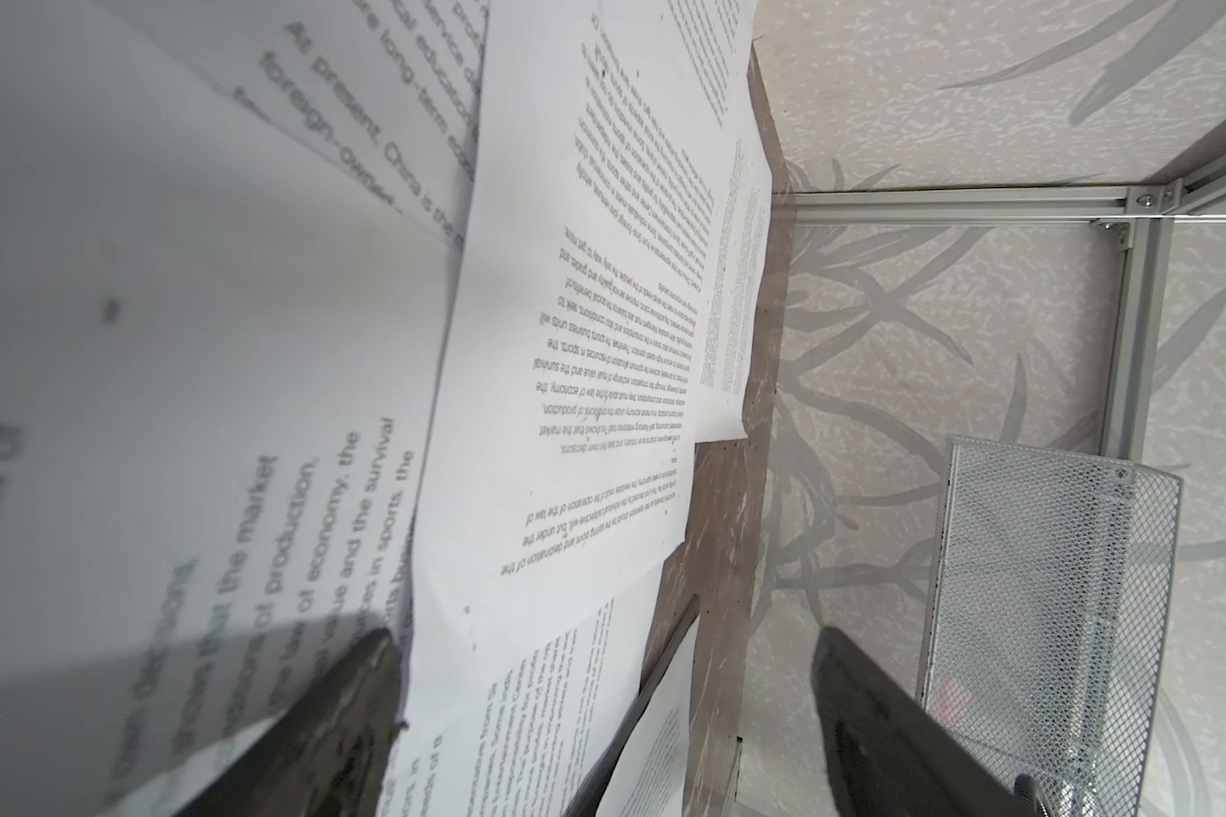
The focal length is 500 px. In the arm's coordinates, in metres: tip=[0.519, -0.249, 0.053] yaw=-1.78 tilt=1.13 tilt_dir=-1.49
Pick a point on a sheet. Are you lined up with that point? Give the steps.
Sheet: at (171, 317)
Spot straight below the gripper: (449, 602)
Error right in the picture ≈ -0.042 m
Error up in the picture ≈ 0.063 m
Picture right, in the arm's axes = (cos(yaw), sin(yaw)) = (cos(-1.78), sin(-1.78)) = (-0.208, -0.978)
Picture up, in the arm's axes = (-sin(yaw), cos(yaw)) = (0.978, -0.208)
Move = error right · picture right + error up · picture up = -0.042 · (-0.208, -0.978) + 0.063 · (0.978, -0.208) = (0.070, 0.028) m
New position = tip + move = (0.519, -0.249) + (0.070, 0.028) = (0.589, -0.221) m
Length of the move = √(0.070² + 0.028²) = 0.075 m
Lined up (within 0.02 m)? 0.075 ≥ 0.02, so no
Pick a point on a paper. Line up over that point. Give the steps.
Paper: at (647, 781)
Spot straight below the gripper: (449, 602)
Error right in the picture ≈ 0.139 m
Error up in the picture ≈ -0.194 m
Picture right, in the arm's axes = (cos(yaw), sin(yaw)) = (cos(-1.78), sin(-1.78)) = (-0.208, -0.978)
Picture up, in the arm's axes = (-sin(yaw), cos(yaw)) = (0.978, -0.208)
Move = error right · picture right + error up · picture up = 0.139 · (-0.208, -0.978) + (-0.194) · (0.978, -0.208) = (-0.219, -0.096) m
New position = tip + move = (0.519, -0.249) + (-0.219, -0.096) = (0.300, -0.345) m
Length of the move = √((-0.219)² + (-0.096)²) = 0.239 m
Lined up already (within 0.02 m)? 0.239 ≥ 0.02, so no
